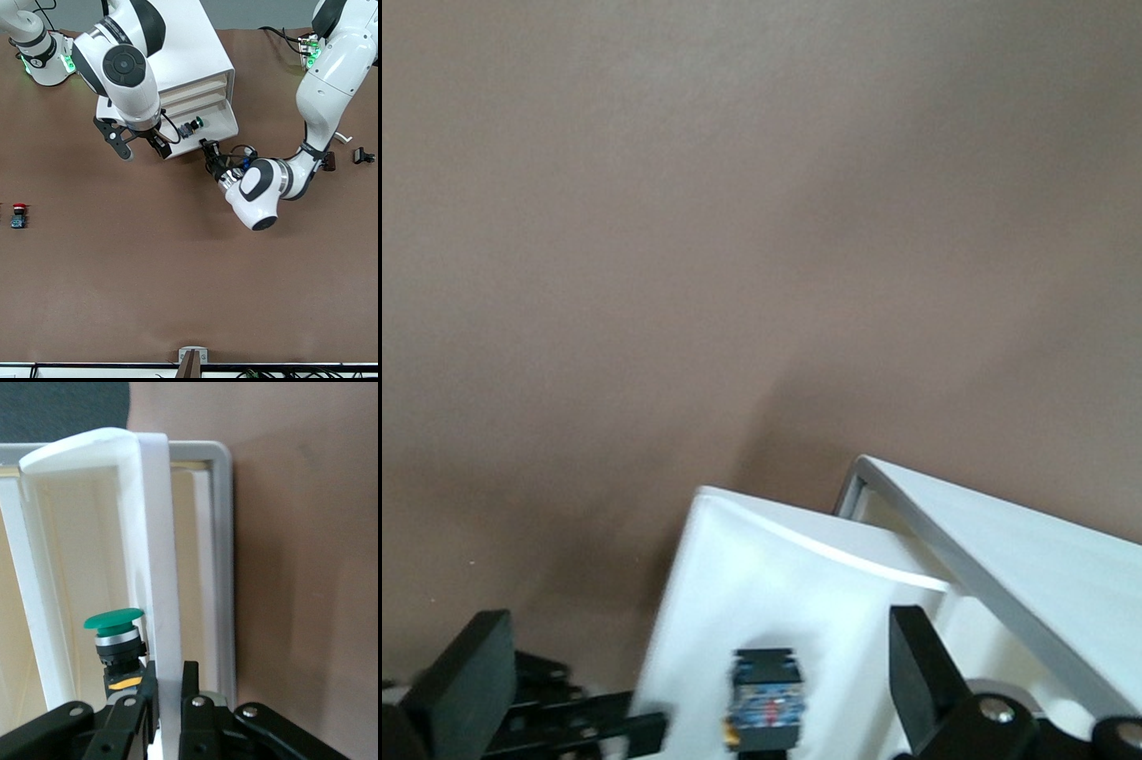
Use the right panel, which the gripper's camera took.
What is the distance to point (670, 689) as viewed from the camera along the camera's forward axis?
0.32 metres

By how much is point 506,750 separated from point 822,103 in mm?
359

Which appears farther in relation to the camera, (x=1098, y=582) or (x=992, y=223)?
(x=992, y=223)

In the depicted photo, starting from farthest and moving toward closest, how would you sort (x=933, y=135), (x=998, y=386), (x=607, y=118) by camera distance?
(x=998, y=386) > (x=933, y=135) > (x=607, y=118)

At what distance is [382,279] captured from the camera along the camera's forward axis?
1.149ft

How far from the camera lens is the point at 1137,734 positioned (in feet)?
0.31

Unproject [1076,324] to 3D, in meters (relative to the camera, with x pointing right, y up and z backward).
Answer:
(0.202, 0.036, -0.416)

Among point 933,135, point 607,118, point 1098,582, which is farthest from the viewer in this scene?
point 933,135

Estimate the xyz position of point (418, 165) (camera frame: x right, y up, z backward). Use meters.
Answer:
(-0.187, 0.117, -0.342)

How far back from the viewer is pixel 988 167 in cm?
38.8

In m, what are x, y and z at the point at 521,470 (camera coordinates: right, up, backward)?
(-0.145, -0.054, -0.381)

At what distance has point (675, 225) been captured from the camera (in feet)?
1.21

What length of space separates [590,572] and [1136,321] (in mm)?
387

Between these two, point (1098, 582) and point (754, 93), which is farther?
point (754, 93)

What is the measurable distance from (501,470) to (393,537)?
0.255ft

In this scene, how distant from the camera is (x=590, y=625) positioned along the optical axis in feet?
1.33

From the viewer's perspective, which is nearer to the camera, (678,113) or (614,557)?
(678,113)

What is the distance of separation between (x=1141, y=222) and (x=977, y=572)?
0.28 metres

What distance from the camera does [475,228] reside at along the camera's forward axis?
1.157ft

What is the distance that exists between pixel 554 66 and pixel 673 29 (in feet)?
0.22

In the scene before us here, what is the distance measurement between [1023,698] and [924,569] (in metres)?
0.07

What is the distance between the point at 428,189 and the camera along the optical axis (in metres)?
0.34

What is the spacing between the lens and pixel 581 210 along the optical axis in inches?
14.15
